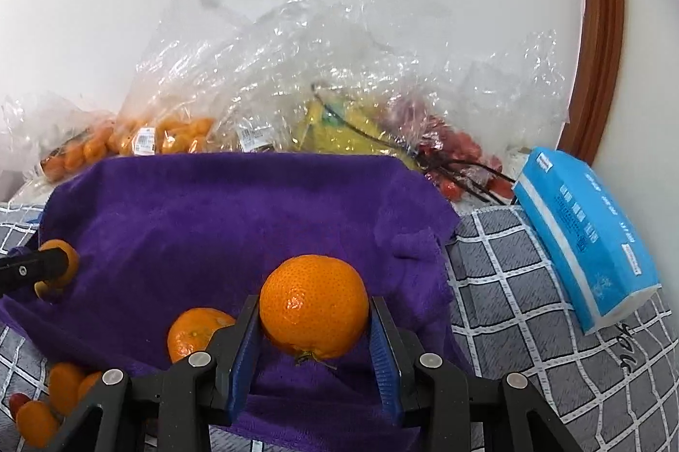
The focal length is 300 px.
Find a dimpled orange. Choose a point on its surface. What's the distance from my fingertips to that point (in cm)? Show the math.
Where the fingertips would meet: pixel (317, 310), depth ≈ 12.9 cm
Dimpled orange: pixel (313, 305), depth ≈ 9.7 cm
Forward = object depth - fingertip depth = 9.7 - 12.9 = -3.2 cm
Right of the fingertips ≈ -0.1 cm
Down from the fingertips ≈ -1.1 cm
Straight-line distance = √(forward² + right² + down²) = √((-3.2)² + (-0.1)² + (-1.1)²) = 3.4 cm
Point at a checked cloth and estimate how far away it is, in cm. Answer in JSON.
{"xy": [550, 358], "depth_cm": 12.7}
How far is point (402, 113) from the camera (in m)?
0.259
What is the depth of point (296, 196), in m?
0.257
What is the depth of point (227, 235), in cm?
22.7
